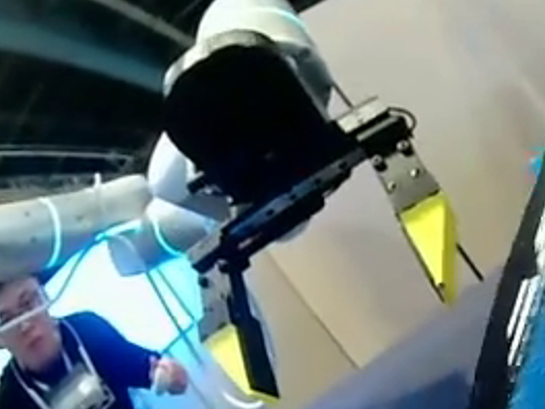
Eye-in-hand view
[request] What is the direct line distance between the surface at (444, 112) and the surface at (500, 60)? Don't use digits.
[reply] thirty-five centimetres
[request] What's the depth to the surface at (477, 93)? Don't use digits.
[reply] one hundred fifty-four centimetres
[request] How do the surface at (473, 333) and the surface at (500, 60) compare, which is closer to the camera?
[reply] the surface at (473, 333)
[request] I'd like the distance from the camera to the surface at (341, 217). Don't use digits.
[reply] one hundred seventy-four centimetres
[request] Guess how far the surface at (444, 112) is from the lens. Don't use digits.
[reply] one hundred fifty-five centimetres
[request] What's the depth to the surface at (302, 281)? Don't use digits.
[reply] one hundred ninety-six centimetres
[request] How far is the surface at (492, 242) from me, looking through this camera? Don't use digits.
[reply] one hundred forty-five centimetres
